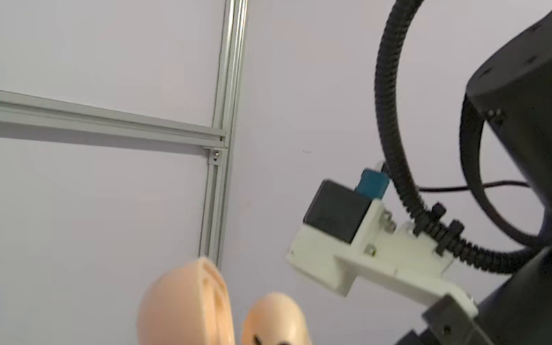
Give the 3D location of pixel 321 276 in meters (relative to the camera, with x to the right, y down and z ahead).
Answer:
(0.021, 0.046, 0.224)

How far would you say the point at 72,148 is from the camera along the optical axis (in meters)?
0.585

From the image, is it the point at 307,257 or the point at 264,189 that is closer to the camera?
the point at 307,257

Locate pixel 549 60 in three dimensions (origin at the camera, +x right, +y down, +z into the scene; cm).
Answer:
(9.3, -3.6, 15.7)

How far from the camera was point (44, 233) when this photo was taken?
564 mm

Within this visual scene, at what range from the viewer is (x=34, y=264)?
55.8 centimetres

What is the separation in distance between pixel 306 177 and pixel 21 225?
1.378 feet

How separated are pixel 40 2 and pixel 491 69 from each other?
19.60 inches

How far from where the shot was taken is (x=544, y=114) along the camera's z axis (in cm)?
16.2

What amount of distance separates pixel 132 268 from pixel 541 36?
2.081ft

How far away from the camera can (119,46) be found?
62.3 cm

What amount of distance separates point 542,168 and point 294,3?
675 mm

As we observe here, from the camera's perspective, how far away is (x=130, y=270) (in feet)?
2.285

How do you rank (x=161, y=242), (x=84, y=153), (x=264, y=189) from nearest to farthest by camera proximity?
(x=84, y=153)
(x=161, y=242)
(x=264, y=189)

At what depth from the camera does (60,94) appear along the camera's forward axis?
0.556 meters

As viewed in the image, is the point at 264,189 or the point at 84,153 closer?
the point at 84,153

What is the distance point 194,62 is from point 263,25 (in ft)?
0.477

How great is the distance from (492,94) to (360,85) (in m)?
0.577

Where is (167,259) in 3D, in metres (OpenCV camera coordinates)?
(-0.176, 0.132, 0.769)

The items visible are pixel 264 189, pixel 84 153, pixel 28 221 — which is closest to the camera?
pixel 28 221

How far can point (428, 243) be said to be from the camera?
212 mm

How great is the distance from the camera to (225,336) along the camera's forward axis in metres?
0.093

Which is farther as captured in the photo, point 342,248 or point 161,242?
point 161,242
